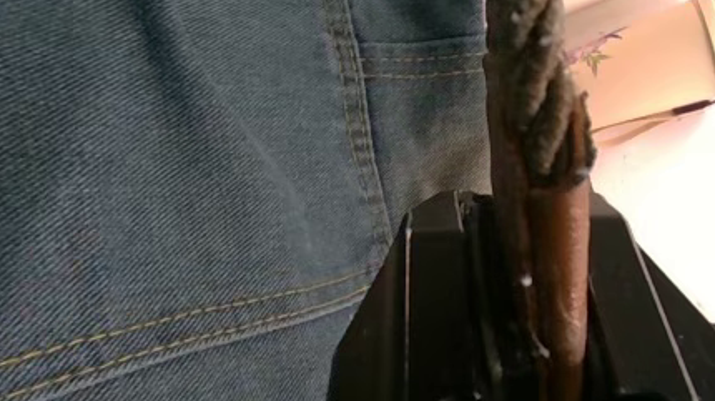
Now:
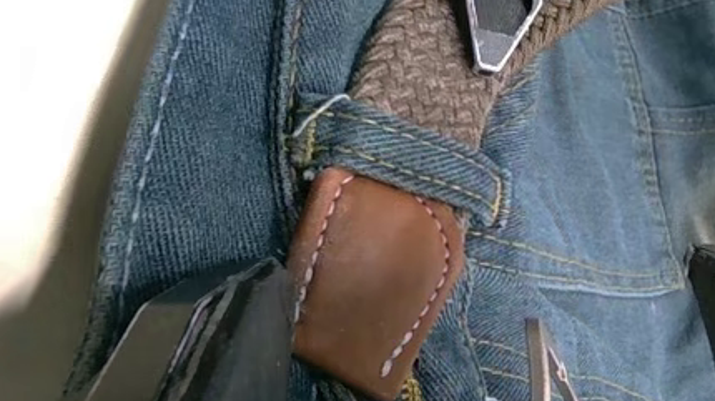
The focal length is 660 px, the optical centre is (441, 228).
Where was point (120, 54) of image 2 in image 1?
out of view
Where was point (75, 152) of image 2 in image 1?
out of view
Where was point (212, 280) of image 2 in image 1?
out of view
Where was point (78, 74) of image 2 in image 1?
out of view
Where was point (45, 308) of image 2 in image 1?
out of view
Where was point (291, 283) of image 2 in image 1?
out of view
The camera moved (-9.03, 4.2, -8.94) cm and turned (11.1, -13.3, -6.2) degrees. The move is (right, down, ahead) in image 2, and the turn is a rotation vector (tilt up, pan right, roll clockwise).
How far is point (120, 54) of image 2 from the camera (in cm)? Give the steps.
Match in image 1: out of view, so can't triangulate
Depth ≈ 10.1 cm
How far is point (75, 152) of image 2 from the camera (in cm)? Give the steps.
Match in image 1: out of view, so can't triangulate
Depth ≈ 9.2 cm
